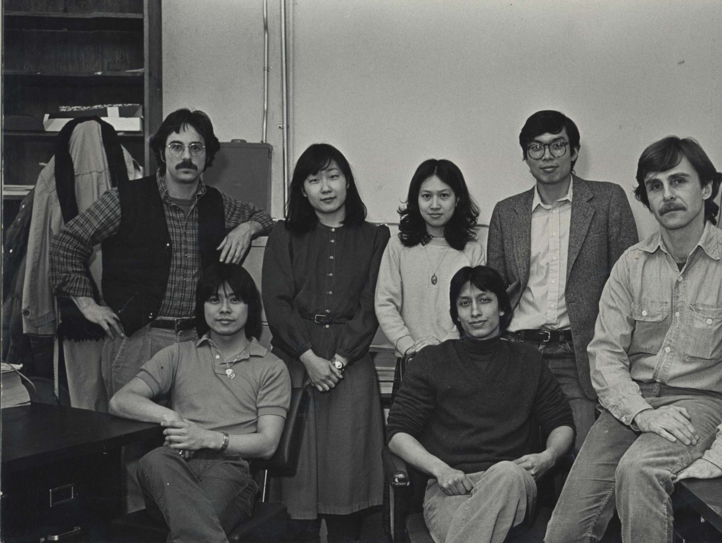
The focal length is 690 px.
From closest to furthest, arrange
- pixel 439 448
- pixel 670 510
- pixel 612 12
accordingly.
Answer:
pixel 670 510 < pixel 439 448 < pixel 612 12

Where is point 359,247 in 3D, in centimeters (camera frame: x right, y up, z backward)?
(-1, 9, -261)

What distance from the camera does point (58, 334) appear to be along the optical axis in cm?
259

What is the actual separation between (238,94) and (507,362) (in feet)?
4.90

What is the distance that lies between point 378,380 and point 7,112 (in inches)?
60.5

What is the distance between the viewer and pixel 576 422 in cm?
238

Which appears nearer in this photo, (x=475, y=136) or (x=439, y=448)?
(x=439, y=448)

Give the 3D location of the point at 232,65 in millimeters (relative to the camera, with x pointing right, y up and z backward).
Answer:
(-509, 818, -2756)

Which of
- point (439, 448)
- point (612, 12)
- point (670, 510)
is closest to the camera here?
point (670, 510)

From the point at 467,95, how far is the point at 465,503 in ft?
5.28

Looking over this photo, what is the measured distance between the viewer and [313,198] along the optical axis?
258cm

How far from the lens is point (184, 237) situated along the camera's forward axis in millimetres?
2594

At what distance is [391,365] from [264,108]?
115 centimetres

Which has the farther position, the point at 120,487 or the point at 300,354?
the point at 300,354

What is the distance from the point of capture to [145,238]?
2.57 metres

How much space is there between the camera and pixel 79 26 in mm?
2738

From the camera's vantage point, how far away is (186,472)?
6.63 feet

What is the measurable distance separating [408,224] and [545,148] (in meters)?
0.57

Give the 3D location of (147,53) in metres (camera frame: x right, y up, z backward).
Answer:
(-0.88, 0.90, -2.86)

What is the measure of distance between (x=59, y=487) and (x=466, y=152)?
1876 millimetres

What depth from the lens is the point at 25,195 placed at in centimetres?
239

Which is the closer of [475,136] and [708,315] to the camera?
[708,315]

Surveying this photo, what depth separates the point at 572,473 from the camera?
6.68 ft
